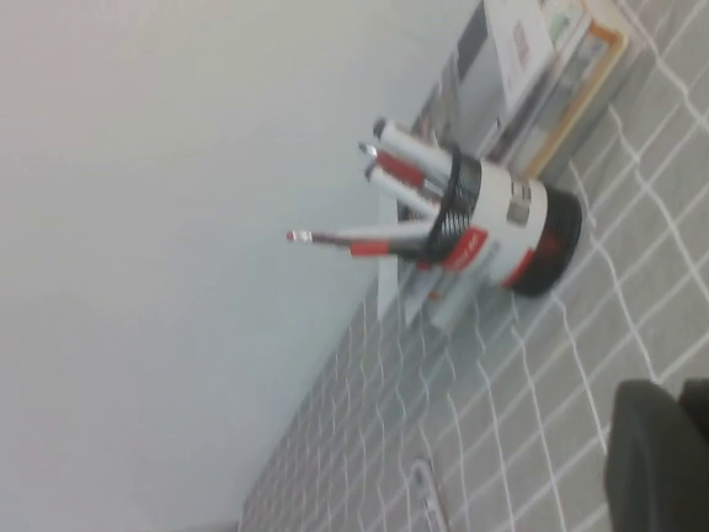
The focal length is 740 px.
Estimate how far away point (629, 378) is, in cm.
40.6
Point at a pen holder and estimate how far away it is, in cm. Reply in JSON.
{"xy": [505, 228], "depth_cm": 49.7}
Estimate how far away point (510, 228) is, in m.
0.50
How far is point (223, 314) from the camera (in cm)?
101.4
